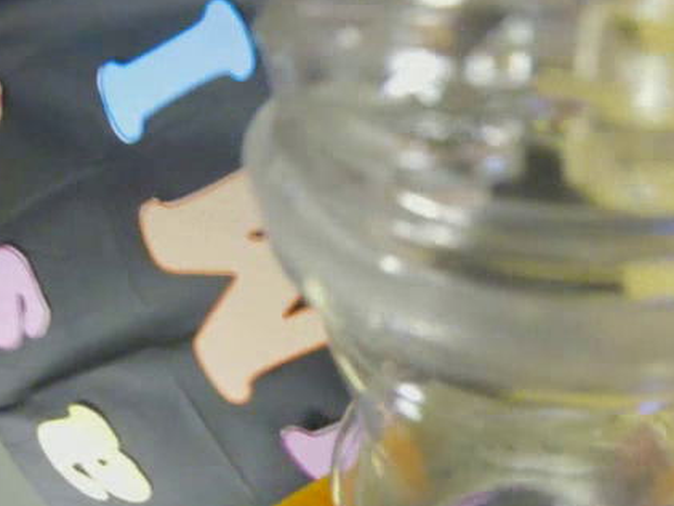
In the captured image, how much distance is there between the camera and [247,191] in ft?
2.581

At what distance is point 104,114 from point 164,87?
5.21 inches

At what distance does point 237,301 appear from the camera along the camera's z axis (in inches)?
30.80

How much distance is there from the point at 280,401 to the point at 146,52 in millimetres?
693

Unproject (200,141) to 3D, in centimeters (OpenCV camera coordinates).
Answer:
(-22.7, -19.4, 80.8)

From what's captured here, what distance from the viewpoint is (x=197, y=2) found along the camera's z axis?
2.632 feet

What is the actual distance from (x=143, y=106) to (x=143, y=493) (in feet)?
2.449

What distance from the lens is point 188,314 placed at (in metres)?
0.795

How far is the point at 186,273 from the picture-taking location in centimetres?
79.9

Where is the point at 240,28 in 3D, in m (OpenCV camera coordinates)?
(-0.186, -0.407, 0.785)

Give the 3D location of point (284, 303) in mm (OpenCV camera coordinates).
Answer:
(-81, 84, 778)

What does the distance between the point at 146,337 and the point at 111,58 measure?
550mm

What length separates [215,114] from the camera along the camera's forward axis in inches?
31.57

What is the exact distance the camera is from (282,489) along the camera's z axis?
77.1cm

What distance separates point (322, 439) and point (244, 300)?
10.15 inches

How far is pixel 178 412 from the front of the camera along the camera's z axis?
79.7 cm

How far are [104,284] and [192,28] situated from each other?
496 millimetres

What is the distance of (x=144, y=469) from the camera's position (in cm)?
80.8
